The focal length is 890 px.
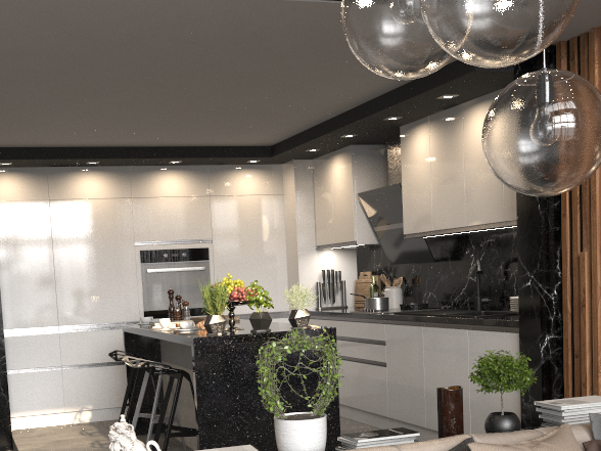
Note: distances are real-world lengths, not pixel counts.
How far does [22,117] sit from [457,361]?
335 centimetres

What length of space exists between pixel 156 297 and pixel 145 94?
2.90m

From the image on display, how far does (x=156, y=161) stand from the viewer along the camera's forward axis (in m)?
8.03

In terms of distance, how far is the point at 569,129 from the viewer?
5.58 feet

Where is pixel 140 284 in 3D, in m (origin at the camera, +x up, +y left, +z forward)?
(-0.54, 1.47, 8.17)

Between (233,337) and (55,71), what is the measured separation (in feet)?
5.79

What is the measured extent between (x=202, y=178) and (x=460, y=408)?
16.7 feet

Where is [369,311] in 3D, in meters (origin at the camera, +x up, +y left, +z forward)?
(-0.69, -0.55, 7.22)

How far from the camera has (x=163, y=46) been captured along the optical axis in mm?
4633

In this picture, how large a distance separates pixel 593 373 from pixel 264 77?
8.25 feet

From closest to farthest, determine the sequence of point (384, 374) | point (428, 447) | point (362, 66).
1. point (428, 447)
2. point (362, 66)
3. point (384, 374)

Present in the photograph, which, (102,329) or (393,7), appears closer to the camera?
(393,7)

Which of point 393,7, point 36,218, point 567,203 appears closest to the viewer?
point 393,7

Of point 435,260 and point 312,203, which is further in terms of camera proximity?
point 312,203

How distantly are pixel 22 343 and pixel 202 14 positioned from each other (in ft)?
15.0

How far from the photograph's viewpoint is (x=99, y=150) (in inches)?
302

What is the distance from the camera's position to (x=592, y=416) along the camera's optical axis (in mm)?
3630

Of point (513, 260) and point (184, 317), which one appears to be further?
point (184, 317)

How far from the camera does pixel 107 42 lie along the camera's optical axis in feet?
14.7

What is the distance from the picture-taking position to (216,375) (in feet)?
16.8

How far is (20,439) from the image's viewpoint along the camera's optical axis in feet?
23.5

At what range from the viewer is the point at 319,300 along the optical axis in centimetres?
842

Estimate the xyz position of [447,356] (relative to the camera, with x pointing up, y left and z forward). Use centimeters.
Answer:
(-87, -98, 598)
